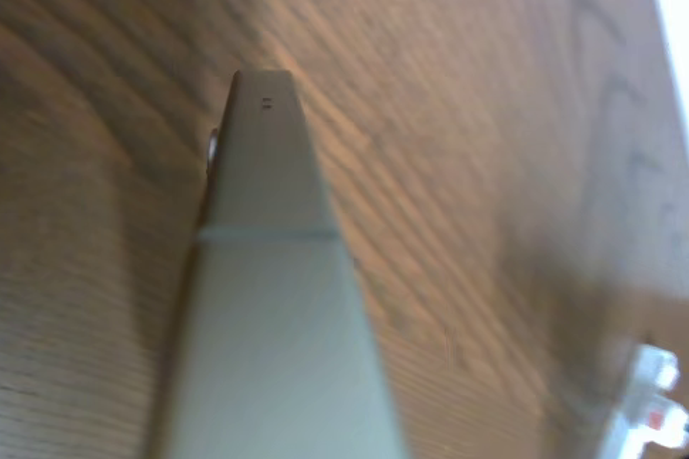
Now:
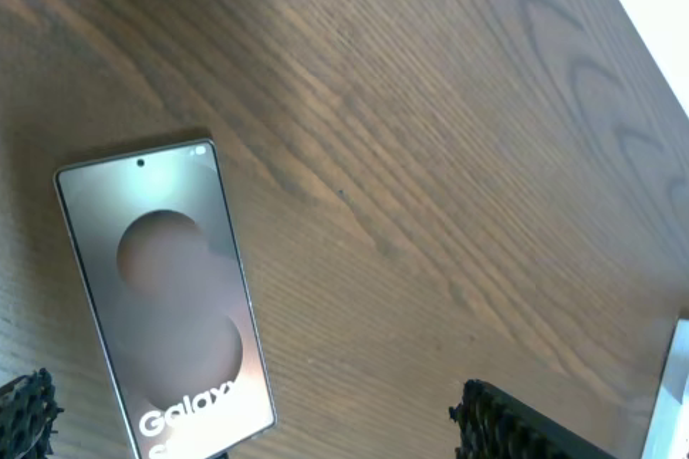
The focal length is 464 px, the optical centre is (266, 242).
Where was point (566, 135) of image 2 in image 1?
[588, 168]
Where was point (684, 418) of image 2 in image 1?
[632, 440]
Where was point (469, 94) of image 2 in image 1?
[507, 126]
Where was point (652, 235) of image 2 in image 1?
[638, 264]
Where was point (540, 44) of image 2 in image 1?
[583, 63]
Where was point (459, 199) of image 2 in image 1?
[478, 251]
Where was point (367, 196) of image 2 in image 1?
[384, 261]
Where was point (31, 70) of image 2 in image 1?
out of view
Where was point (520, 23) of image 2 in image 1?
[570, 37]
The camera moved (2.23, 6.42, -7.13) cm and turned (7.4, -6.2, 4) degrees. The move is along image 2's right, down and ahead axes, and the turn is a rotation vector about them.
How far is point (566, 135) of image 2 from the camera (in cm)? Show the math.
Match in image 1: (588, 168)
Lens distortion: small
Corrected for the turn = (588, 168) rotated by (-7.4, 6.2, -4) degrees = (658, 199)
Parallax in x = 658 - 566 = 92 px
Pixels from centre = 658 - 266 = 392 px
Depth = (focal length * move right - pixels from centre * move ahead) / parallax = (464 * 2.23 - 392 * (-7.13)) / 92 = (1034.72 - (-2794.96)) / 92 = 3829.68 / 92 = 41.6 cm
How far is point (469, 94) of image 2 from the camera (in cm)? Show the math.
Match in image 1: (507, 126)
Lens distortion: small
Corrected for the turn = (507, 126) rotated by (-7.4, 6.2, -4) degrees = (560, 164)
Parallax in x = 560 - 469 = 91 px
Pixels from centre = 560 - 266 = 294 px
Depth = (focal length * move right - pixels from centre * move ahead) / parallax = (464 * 2.23 - 294 * (-7.13)) / 91 = (1034.72 - (-2096.22)) / 91 = 3130.94 / 91 = 34.4 cm
